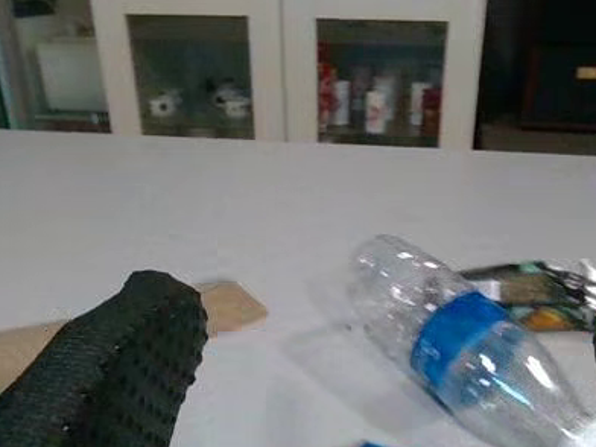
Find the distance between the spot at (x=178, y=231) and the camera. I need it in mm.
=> 469
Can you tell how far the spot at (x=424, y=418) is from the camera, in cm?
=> 27.0
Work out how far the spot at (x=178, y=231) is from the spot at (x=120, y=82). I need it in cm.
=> 77.6
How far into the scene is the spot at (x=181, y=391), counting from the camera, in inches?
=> 3.6
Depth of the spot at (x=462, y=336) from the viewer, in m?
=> 0.253
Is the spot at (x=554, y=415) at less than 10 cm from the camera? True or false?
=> false
